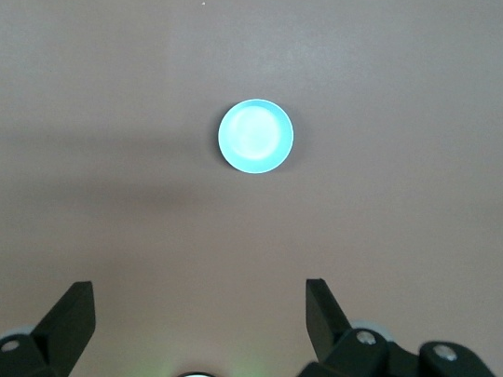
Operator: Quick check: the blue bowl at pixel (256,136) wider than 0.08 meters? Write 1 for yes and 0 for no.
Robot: 1
